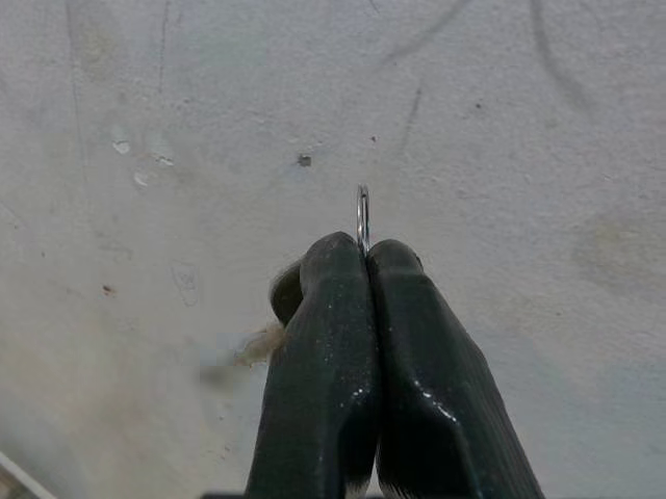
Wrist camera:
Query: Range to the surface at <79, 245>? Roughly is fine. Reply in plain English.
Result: Roughly 396 millimetres from the viewpoint.
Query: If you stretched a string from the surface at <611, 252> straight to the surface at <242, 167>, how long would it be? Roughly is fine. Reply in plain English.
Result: Straight line: 212 millimetres.
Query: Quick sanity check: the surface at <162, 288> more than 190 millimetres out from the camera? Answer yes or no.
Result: yes
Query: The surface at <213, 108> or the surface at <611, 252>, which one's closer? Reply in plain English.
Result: The surface at <611, 252> is in front.
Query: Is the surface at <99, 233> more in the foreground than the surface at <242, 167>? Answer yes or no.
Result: no
